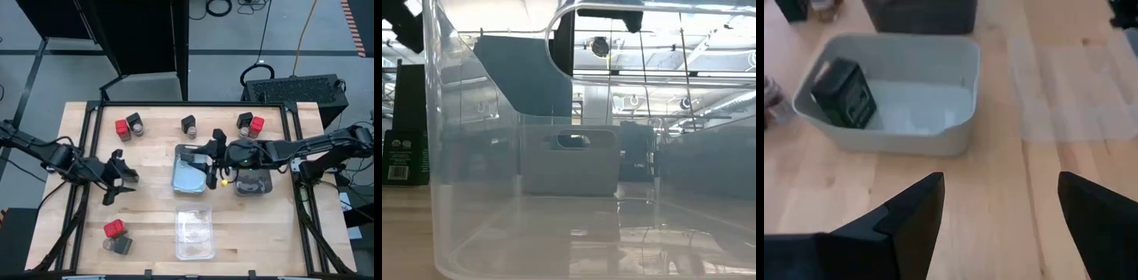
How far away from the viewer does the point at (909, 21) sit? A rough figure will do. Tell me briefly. Somewhere near 0.44m.
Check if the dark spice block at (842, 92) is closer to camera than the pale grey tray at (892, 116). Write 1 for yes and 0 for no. 1
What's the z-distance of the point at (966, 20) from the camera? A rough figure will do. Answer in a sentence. That's 0.44m.
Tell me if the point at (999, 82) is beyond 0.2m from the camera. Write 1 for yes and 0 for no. 1
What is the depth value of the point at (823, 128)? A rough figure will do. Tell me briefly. Maybe 0.29m.
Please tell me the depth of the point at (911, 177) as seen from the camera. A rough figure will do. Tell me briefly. About 0.31m.
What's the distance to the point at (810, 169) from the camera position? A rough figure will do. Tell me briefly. Depth: 0.33m.
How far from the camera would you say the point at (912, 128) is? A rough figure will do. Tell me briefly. 0.35m, roughly.
